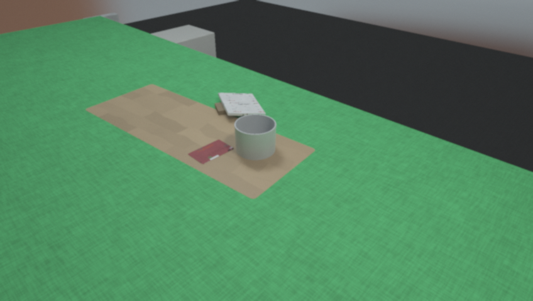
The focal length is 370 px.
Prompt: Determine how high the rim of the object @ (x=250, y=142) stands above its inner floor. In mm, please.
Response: 57mm

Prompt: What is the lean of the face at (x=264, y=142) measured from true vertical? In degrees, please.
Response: 1 deg

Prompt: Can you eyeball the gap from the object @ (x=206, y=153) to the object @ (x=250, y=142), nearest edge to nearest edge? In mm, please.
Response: 5mm

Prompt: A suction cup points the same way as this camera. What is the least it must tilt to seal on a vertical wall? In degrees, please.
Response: 33 deg

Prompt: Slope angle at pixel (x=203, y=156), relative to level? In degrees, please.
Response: 0 deg

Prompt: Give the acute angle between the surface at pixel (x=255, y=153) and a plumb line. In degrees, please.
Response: 1 deg

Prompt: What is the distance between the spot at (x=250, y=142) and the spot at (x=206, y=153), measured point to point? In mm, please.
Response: 107mm

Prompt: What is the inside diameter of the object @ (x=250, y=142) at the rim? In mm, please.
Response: 83mm

